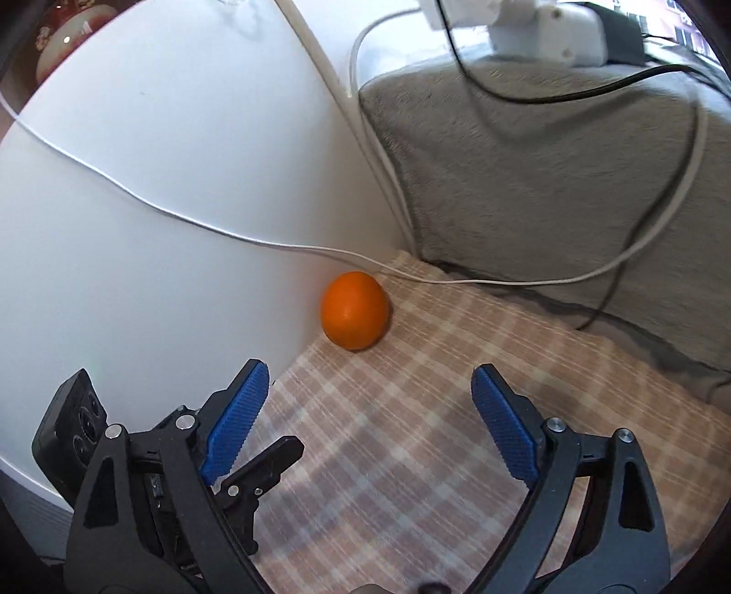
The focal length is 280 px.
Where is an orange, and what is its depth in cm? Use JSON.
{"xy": [354, 308], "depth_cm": 26.1}
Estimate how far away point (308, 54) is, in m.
0.191
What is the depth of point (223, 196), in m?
0.205
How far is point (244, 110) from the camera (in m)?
0.186
